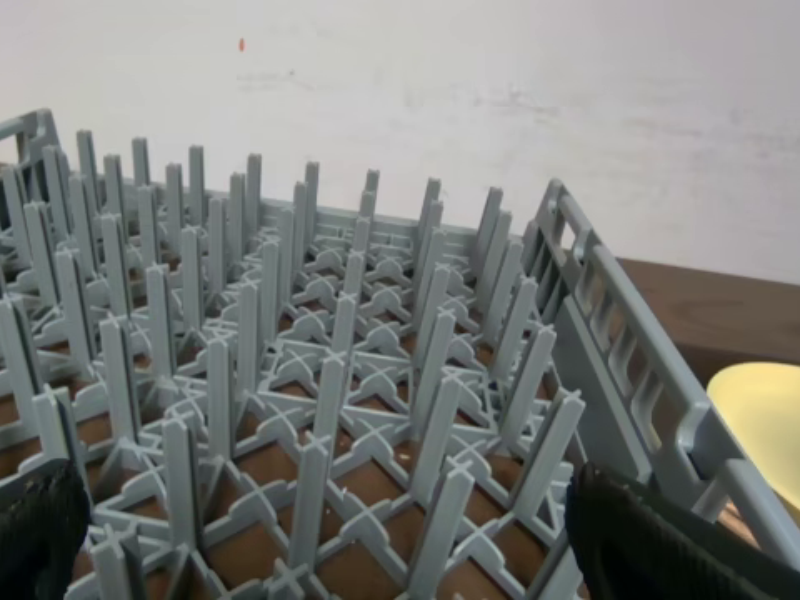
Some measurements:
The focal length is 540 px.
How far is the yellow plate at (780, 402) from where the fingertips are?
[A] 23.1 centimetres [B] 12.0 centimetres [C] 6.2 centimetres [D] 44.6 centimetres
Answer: D
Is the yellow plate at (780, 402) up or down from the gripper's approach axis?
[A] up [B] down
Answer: B
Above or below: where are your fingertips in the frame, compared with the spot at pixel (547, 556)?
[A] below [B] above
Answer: B
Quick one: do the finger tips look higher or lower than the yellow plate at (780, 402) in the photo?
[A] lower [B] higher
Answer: A
